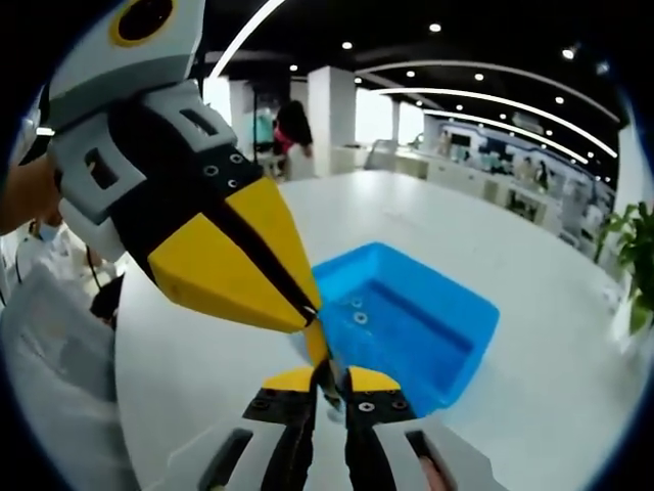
How far is pixel (282, 315) from where the picture was taken?
1) 3 centimetres 2) 6 centimetres
=> 2)
Tell me the distance between the camera and pixel (327, 96).
1) 304 centimetres 2) 648 centimetres 3) 67 centimetres 4) 143 centimetres
=> 1)
Pixel (218, 128): less than 3 centimetres from camera?
1) Yes 2) No
=> 2)
Let me know the depth of pixel (419, 274).
1) 48 centimetres 2) 11 centimetres 3) 5 centimetres 4) 22 centimetres
=> 4)
I want to know how far pixel (161, 309) is from the camera.
1) 22 centimetres 2) 45 centimetres 3) 92 centimetres 4) 11 centimetres
=> 1)
Checking: how far is pixel (327, 172) from my camera right now?
1) 707 centimetres 2) 375 centimetres
=> 2)
